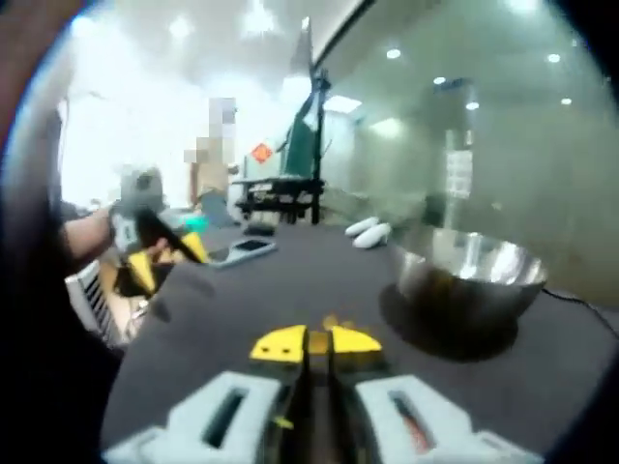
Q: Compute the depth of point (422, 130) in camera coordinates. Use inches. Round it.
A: Maybe 24 inches.
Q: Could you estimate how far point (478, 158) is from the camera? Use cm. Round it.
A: About 41 centimetres from the camera.
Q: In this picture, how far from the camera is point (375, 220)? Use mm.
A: It's roughly 601 millimetres from the lens.
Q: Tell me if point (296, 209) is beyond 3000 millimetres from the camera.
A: nope
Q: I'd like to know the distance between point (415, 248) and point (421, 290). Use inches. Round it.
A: Roughly 4 inches in a straight line.
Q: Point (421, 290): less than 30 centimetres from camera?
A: yep
